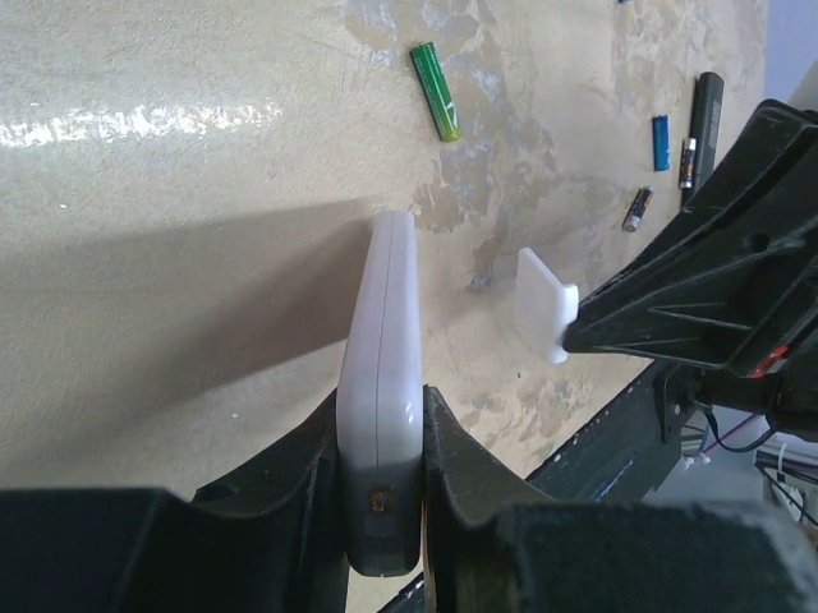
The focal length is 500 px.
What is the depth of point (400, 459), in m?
0.092
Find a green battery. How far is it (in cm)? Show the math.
Location: (424, 56)
Endpoints: (420, 46), (453, 140)
Apparent span = sqrt((453 - 420)^2 + (140 - 46)^2) = 100 px
Real span ≈ 4.2 cm
Depth = focal length * real span / apparent span = 500 * 4.2 / 100 = 21.0 cm
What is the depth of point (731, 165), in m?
0.200
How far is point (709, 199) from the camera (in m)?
0.203
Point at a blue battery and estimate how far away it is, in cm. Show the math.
Location: (660, 121)
Endpoints: (660, 115), (662, 170)
Apparent span = sqrt((662 - 660)^2 + (170 - 115)^2) = 55 px
Real span ≈ 4.2 cm
Depth = focal length * real span / apparent span = 500 * 4.2 / 55 = 38.2 cm
